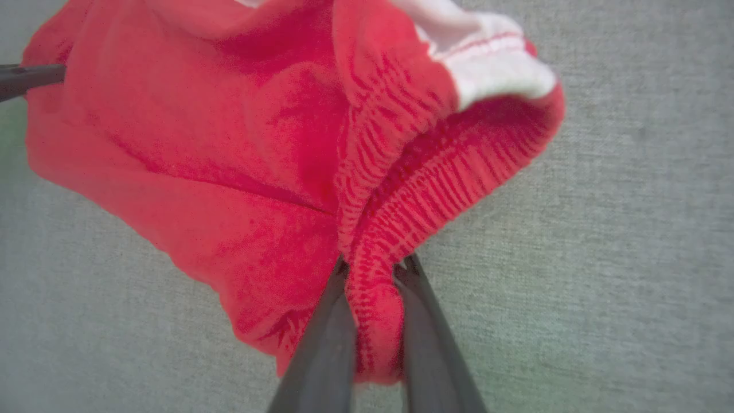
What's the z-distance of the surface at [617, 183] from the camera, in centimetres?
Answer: Its depth is about 9.2 centimetres.
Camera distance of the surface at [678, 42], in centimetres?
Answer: 9.2 centimetres from the camera.
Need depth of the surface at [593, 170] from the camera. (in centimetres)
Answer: Approximately 9.4 centimetres.
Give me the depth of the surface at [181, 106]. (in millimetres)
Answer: The surface at [181, 106] sits about 135 millimetres away.
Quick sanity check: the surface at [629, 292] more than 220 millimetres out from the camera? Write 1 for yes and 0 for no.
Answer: 0
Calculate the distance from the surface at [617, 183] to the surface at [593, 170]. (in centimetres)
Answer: The distance is about 0.8 centimetres.
